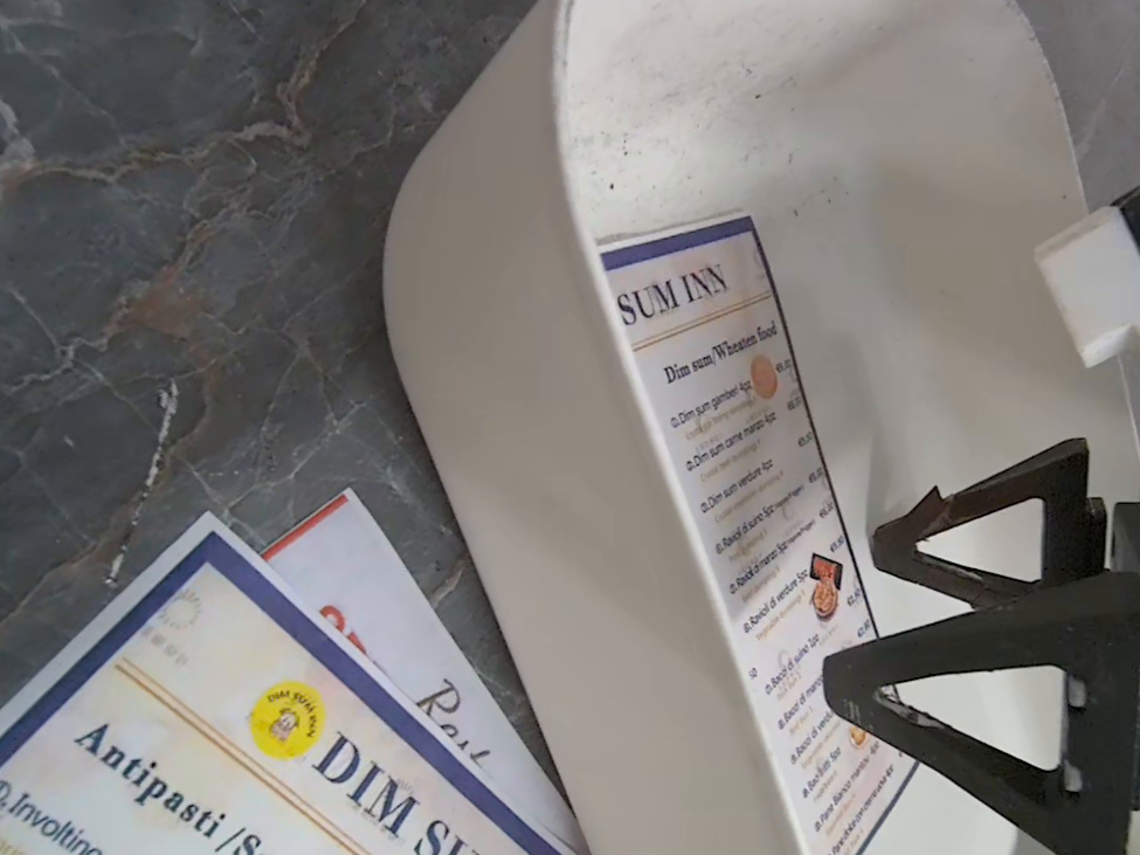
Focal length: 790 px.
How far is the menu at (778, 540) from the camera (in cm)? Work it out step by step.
Physical size ~ 20.0 cm
Endpoints: (674, 232), (876, 828)
Size in pixels = sqrt((876 - 674)**2 + (828 - 232)**2) = 629 px
Distance from the camera = focal length * physical size / size in pixels = 790 * 20.0 / 629 = 25.1 cm
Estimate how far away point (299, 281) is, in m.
0.156
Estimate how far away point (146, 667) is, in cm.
13.1
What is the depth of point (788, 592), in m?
0.257
